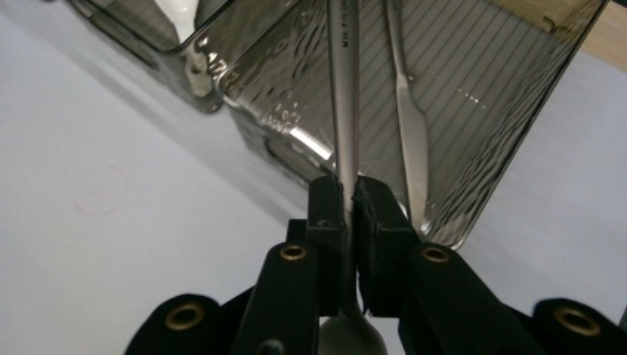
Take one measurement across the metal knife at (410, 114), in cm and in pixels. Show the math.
Actual size ≈ 1.9 cm
Edges: (398, 116), (421, 114)
Size in pixels = √((421 − 398)² + (116 − 114)²) = 23 px
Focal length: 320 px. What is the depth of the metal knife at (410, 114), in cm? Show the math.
Distance = focal length × actual size ÷ size in pixels = 320 × 1.9 ÷ 23 = 26.4 cm
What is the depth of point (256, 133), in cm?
19.5
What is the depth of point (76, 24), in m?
0.282
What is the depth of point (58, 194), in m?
0.237
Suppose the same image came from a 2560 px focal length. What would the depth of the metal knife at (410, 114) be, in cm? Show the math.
Distance = focal length × actual size ÷ size in pixels = 2560 × 1.9 ÷ 23 = 211.5 cm
